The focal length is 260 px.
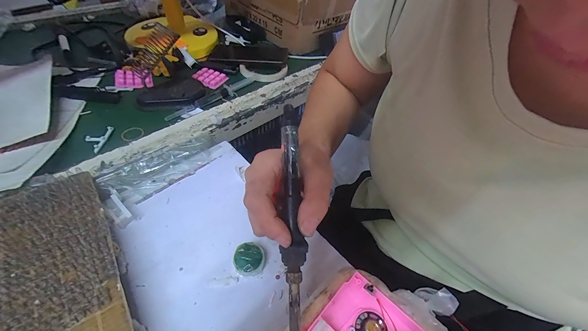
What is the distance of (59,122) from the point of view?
389 millimetres

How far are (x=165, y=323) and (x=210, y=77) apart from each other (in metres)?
0.418

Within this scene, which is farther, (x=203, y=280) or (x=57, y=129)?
(x=57, y=129)

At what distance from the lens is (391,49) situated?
0.845ft

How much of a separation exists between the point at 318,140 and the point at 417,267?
0.684ft

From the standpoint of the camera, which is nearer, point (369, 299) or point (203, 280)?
point (369, 299)

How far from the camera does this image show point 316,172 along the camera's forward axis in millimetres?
224

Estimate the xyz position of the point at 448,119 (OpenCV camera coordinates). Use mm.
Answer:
(124, -37, 207)

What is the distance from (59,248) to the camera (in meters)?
0.245

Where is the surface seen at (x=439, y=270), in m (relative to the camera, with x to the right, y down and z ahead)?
(0.178, 0.129, 0.317)

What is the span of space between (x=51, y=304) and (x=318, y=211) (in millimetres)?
234

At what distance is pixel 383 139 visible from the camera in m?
0.282

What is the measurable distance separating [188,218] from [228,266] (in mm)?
83

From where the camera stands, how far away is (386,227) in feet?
1.166

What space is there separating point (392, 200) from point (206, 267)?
213 millimetres

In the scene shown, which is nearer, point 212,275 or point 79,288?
point 79,288

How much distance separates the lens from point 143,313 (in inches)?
9.70

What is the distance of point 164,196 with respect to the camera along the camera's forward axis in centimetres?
33.3

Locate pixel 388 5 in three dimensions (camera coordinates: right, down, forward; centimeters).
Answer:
(8.9, -15.1, 24.3)

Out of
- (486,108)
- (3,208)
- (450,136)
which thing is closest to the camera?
(486,108)

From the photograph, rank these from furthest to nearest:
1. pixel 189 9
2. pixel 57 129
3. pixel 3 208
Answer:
pixel 189 9, pixel 57 129, pixel 3 208

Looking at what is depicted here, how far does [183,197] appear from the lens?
13.26 inches

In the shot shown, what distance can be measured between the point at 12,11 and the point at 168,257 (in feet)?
2.523
